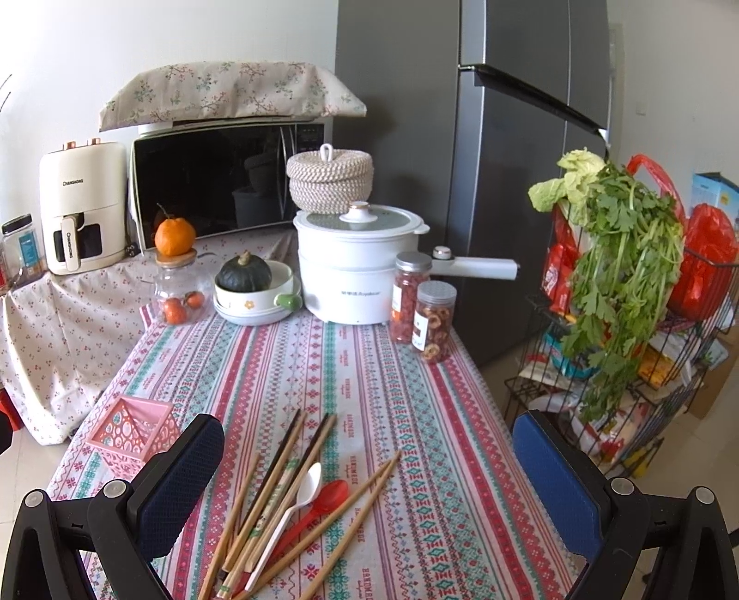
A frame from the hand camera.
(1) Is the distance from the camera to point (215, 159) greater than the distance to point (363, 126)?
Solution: Nope
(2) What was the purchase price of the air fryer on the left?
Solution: The price of the air fryer cannot be determined from the photo.
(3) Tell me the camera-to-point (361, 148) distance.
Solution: Approx. 94.4 cm
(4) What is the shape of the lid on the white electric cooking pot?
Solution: Round, with a central knob.
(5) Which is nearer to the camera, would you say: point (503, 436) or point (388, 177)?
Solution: Point (503, 436)
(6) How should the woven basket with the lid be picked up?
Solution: It should be supported by its sides or base rather than lifted by the loop on its lid, as the lid may come off.
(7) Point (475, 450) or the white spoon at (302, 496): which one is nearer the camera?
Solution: The white spoon at (302, 496)
